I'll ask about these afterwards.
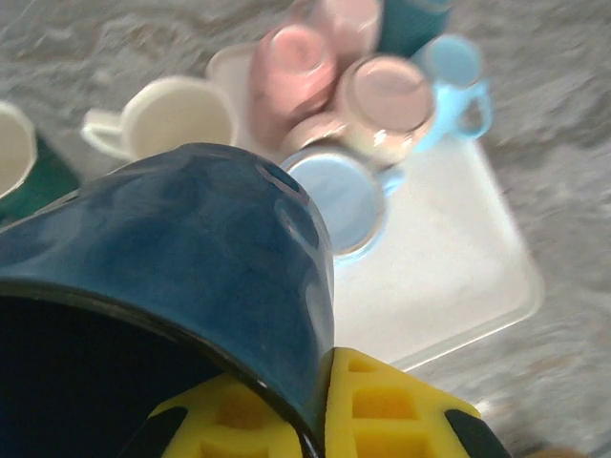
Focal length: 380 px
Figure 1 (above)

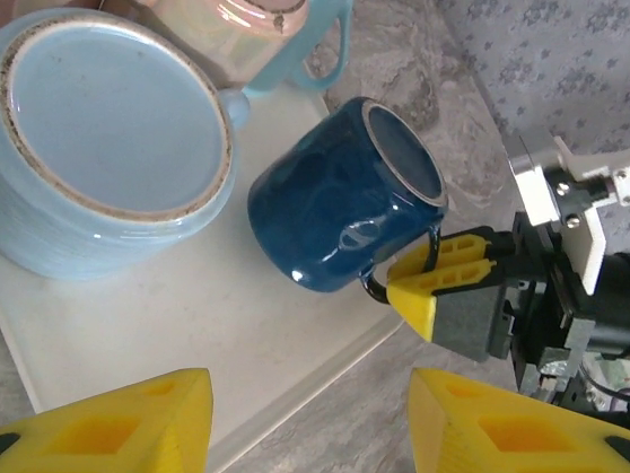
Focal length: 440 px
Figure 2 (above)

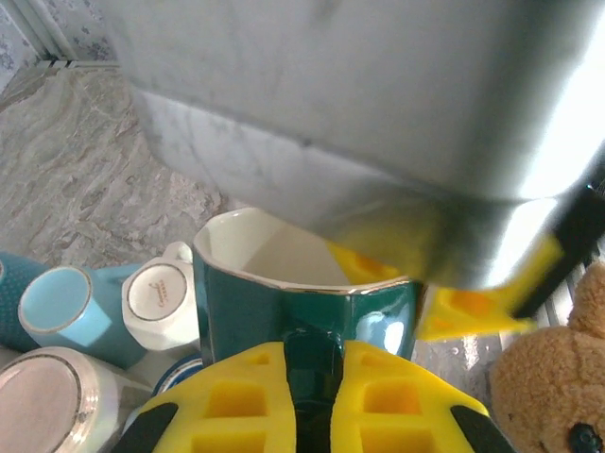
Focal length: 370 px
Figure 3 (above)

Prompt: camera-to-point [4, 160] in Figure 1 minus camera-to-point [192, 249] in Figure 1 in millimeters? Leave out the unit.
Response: 184

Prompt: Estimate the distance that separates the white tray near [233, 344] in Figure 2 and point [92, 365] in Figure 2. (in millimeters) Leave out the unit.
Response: 79

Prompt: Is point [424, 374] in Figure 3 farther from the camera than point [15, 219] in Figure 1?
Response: No.

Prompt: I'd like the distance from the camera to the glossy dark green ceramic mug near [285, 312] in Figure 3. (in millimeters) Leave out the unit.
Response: 100

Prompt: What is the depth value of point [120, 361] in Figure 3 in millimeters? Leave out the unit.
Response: 335

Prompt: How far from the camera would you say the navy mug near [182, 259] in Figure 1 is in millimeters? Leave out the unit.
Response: 65

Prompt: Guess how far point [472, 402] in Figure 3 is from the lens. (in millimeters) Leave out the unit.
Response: 63

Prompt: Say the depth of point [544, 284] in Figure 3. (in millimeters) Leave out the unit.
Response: 88

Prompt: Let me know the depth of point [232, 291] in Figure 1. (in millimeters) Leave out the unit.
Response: 66

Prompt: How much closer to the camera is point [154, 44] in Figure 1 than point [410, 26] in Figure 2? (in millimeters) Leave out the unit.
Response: 154

